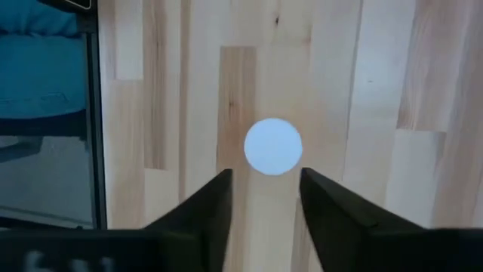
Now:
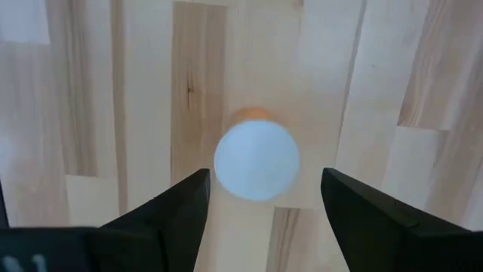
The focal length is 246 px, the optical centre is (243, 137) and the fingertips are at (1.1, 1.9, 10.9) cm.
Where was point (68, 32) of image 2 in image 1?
[154, 71]
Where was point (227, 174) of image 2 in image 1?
[259, 164]
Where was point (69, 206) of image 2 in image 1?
[145, 193]
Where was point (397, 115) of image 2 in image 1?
[395, 121]
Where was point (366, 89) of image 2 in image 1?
[365, 100]
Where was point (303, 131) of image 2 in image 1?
[315, 135]
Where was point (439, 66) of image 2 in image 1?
[428, 78]
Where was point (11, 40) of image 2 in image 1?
[120, 78]
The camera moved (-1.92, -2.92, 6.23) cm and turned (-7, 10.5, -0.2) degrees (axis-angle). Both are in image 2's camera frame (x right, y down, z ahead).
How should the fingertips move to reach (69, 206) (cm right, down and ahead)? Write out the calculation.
In image 1: (145, 193)
Lens distortion: small
Corrected for the turn = (145, 193) rotated by (7, -10.5, 0.2) degrees = (91, 165)
Parallax in y = 165 - 206 = -41 px
Pixels from centre = 165 - 137 = 28 px
Depth = (focal length · move down - pixels from centre · move ahead) / parallax = (246 · (-2.92) - 28 · 6.23) / (-41) = (-718.32 - 174.44) / (-41) = -892.76 / (-41) = 21.8 cm
Right of the camera ≈ -15.6 cm
Down from the camera ≈ 6.2 cm
Offset = (right, down, depth) - fingertips = (-15.6, 6.2, 21.8) - (1.1, 1.9, 10.9) = (-16.7, 4.3, 10.9) cm
Between the fingers? no
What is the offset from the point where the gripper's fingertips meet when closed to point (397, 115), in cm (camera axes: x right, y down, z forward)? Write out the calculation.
In image 1: (395, 121)
Lens distortion: small
Corrected for the turn = (395, 121) rotated by (7, -10.5, 0.2) degrees = (340, 94)
Parallax in x = 340 - 397 = -57 px
Pixels from centre = 340 - 243 = 97 px
Depth = (focal length · move right - pixels from centre · move ahead) / parallax = (246 · (-1.92) - 97 · 6.23) / (-57) = (-472.32 - 604.31) / (-57) = -1076.63 / (-57) = 18.9 cm
Right of the camera = (x - centre x) · depth / focal length = (397 - 243) · 18.9 / 246 = 11.8 cm
Down from the camera = (y - centre y) · depth / focal length = (115 - 137) · 18.9 / 246 = -1.7 cm
Offset = (right, down, depth) - fingertips = (11.8, -1.7, 18.9) - (1.1, 1.9, 10.9) = (10.7, -3.6, 8.0) cm
Between the fingers? no
